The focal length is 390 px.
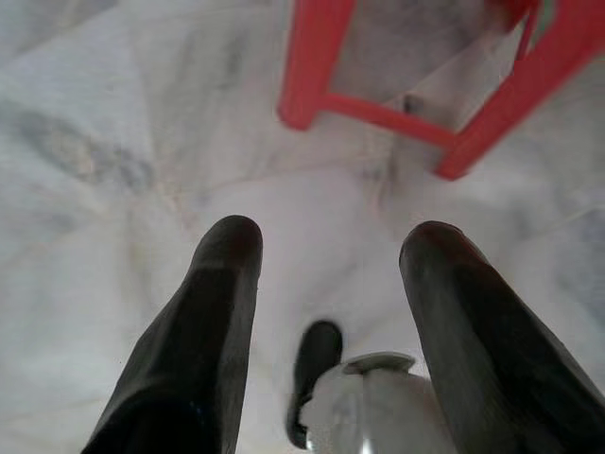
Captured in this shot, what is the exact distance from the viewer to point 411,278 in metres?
0.100

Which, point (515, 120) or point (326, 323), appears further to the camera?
point (326, 323)

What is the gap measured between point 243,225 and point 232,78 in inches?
25.18

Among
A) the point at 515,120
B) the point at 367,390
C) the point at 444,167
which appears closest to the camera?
the point at 367,390

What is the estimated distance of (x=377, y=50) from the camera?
2.326 feet

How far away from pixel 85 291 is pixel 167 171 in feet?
0.803

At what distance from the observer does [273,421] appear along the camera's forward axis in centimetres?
62.7

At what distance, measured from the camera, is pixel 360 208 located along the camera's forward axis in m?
0.662

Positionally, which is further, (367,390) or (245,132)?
(245,132)

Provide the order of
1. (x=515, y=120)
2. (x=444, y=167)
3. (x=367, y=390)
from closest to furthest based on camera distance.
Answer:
1. (x=367, y=390)
2. (x=515, y=120)
3. (x=444, y=167)

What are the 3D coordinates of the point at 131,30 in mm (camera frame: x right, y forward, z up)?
(-313, 681, 353)

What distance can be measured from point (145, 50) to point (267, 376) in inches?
23.93

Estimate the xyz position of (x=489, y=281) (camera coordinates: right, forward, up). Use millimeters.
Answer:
(35, 73, -10)

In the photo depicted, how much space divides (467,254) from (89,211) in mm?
699

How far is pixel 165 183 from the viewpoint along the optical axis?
25.81 inches

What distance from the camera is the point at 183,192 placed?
65.5 centimetres

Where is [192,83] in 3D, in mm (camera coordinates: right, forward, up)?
(-200, 671, 253)

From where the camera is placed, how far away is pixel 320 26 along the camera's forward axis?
15.34 inches

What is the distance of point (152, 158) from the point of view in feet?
2.162

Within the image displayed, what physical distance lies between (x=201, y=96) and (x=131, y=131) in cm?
13.6

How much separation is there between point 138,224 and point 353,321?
0.400m

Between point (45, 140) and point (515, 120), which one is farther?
point (45, 140)

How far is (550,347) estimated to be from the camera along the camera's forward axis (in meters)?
0.062
